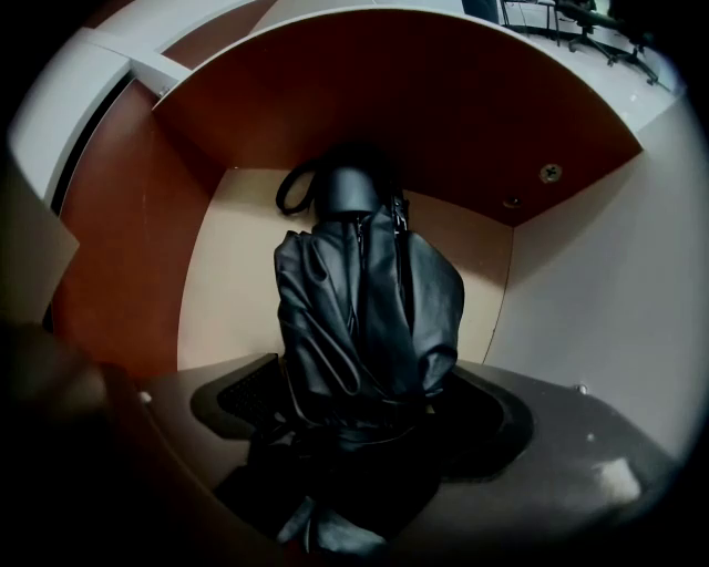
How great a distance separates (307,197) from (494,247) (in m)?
0.154

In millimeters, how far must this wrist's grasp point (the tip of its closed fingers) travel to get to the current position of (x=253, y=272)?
100

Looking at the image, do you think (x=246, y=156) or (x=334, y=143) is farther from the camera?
(x=246, y=156)

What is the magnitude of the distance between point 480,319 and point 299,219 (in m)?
0.156

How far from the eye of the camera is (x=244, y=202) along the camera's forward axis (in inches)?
5.32

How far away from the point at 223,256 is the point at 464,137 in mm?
204

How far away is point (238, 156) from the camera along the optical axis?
0.411 feet

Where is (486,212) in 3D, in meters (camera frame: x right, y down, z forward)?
(0.103, -0.053, 0.108)

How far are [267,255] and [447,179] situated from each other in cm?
14.6

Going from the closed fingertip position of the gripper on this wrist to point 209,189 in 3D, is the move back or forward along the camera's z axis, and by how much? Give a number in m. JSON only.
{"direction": "forward", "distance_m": 0.024}

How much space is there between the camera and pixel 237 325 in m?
0.126

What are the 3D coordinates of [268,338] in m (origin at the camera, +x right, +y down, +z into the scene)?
(-0.070, 0.047, 0.119)

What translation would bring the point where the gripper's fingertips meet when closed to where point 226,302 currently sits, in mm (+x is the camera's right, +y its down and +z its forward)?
(-112, -31, 23)

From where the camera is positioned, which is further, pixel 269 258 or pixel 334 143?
pixel 269 258

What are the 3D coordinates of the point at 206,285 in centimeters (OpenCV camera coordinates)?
(-15.2, 0.6, 13.6)

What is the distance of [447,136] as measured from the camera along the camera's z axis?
2.67 inches

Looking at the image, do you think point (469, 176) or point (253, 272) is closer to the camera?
point (469, 176)

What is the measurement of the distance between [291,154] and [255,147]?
4.0 centimetres

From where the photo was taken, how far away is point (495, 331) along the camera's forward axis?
0.102 meters

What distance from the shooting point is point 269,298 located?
0.399ft

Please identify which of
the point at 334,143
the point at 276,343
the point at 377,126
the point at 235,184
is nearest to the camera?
the point at 377,126

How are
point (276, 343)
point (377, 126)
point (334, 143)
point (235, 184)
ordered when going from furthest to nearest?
point (235, 184) > point (276, 343) > point (334, 143) > point (377, 126)

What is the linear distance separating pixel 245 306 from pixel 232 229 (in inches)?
2.95

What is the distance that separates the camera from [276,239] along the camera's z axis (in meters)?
0.125

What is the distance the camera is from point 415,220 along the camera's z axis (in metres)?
0.116

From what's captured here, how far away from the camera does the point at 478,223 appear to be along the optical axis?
0.111 metres

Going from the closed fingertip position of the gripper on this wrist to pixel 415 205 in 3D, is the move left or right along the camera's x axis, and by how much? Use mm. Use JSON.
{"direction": "right", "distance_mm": 52}
